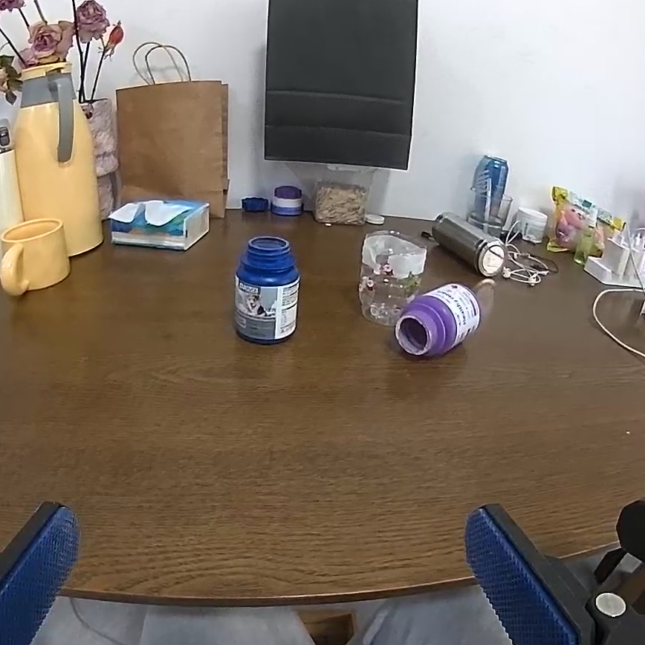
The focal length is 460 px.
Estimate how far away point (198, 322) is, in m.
0.496
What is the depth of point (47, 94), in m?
0.505
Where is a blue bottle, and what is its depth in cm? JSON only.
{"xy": [267, 274], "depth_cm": 42.4}
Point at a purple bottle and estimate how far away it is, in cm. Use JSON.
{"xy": [436, 321], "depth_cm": 42.2}
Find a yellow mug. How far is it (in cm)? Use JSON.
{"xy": [36, 261], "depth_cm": 53.6}
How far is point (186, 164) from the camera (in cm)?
76.7
